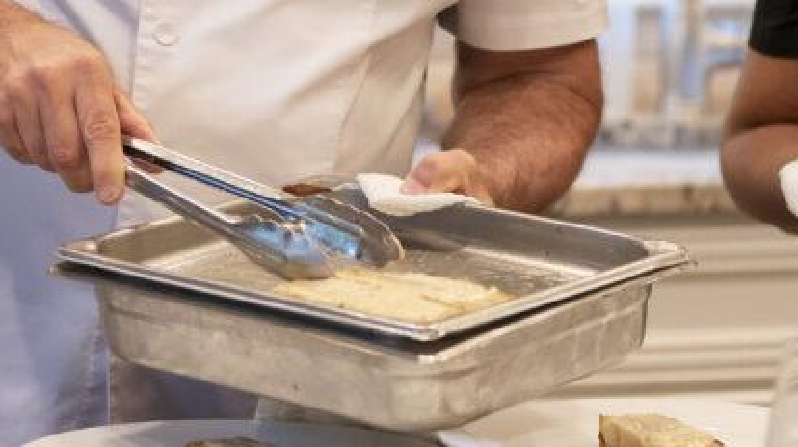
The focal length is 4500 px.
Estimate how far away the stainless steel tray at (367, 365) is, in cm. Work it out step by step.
Edge pixels: (105, 339), (643, 339)
Physical size ~ 32.2 cm
Apparent size = 643 - 105 = 538 px
Depth = focal length * physical size / apparent size = 4500 * 32.2 / 538 = 269.3 cm
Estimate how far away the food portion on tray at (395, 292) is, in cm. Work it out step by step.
Edge pixels: (285, 282), (497, 306)
Physical size ~ 13.0 cm
Apparent size = sqrt((497 - 285)**2 + (306 - 282)**2) = 213 px
Depth = focal length * physical size / apparent size = 4500 * 13.0 / 213 = 274.6 cm
